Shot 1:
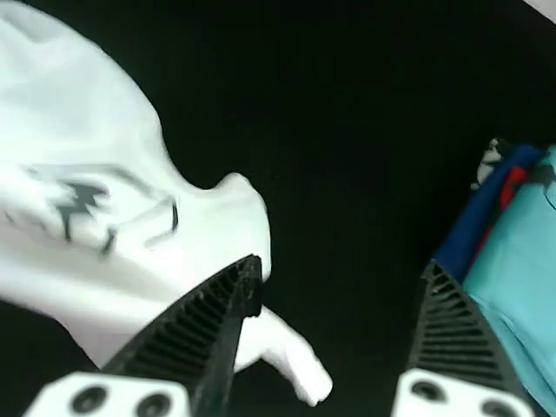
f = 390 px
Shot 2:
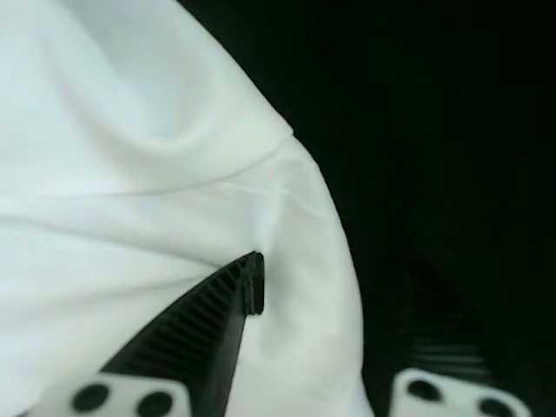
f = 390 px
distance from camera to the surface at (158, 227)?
Roughly 141 millimeters from the viewpoint.

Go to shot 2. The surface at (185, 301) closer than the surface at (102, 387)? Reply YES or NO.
NO.

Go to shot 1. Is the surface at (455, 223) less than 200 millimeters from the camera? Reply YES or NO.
NO.

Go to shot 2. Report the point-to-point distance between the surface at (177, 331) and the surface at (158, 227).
Estimated: 55 millimeters.

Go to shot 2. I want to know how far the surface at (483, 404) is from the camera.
The surface at (483, 404) sits about 74 millimeters away.

